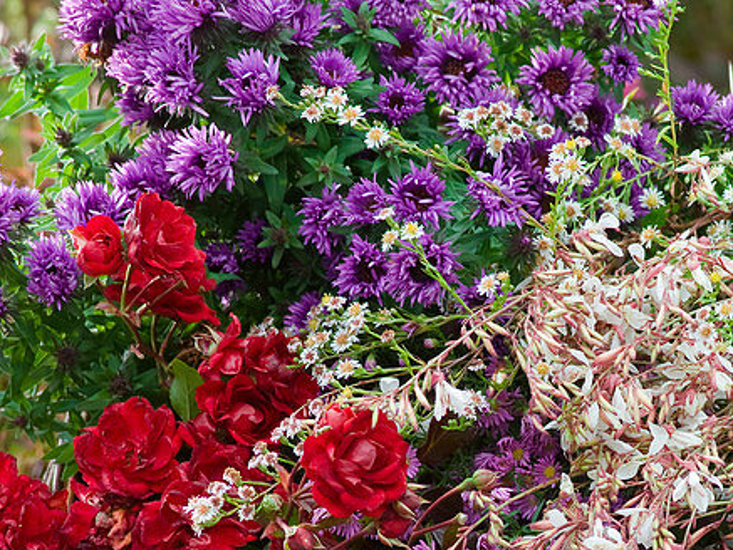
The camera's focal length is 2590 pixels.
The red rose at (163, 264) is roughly 53 mm across.
